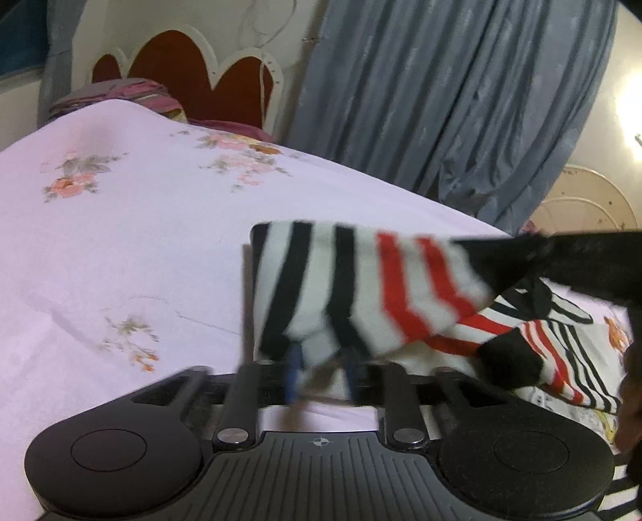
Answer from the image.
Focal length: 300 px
I want to know how far the pink floral bedsheet at [120, 225] is from the surface at [170, 41]. Measure in mm. Roughly is fine.
Answer: 1675 mm.
What's the z-distance of the pink floral bedsheet at [120, 225] from the camera? Measure in mm. Roughly is fine.
Answer: 236 mm.
camera to the surface at [170, 41] distance pls
Measure in mm. Roughly is fine.
Answer: 1114 mm.
How far into the scene is the surface at [137, 177], counting from the camera? Measure in mm. Roughly is fine.
Answer: 297 mm.
